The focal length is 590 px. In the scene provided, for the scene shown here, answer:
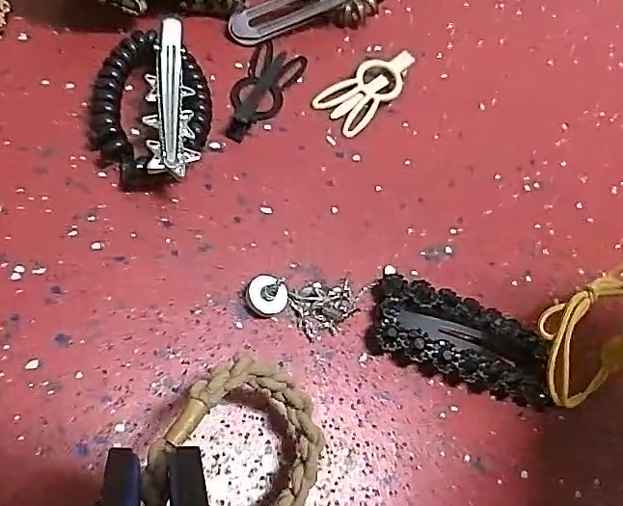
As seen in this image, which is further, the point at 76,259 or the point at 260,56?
the point at 260,56

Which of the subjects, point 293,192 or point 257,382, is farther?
point 293,192

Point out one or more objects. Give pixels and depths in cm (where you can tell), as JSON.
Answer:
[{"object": "black beaded snap clip", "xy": [449, 343], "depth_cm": 19.1}, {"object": "tan braided hair tie", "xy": [269, 424]}]

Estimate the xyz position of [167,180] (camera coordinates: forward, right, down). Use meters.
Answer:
(0.189, -0.046, -0.024)

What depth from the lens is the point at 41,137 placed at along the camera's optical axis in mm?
181

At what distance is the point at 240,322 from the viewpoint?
0.18 m

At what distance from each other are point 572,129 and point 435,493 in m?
0.20

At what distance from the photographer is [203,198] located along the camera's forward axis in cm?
19.1

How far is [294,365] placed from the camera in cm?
17.7

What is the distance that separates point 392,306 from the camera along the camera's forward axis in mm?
192

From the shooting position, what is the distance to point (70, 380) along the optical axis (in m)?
0.15

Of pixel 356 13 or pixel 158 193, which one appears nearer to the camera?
pixel 158 193

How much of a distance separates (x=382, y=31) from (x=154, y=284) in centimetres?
16.3

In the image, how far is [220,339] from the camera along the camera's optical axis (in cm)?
17.3

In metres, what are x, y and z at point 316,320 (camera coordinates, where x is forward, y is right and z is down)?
(0.186, 0.002, 0.021)

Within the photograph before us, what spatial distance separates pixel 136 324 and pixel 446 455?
10.7 cm

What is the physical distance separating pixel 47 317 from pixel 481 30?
254 mm

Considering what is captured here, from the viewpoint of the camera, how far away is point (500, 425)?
0.20m
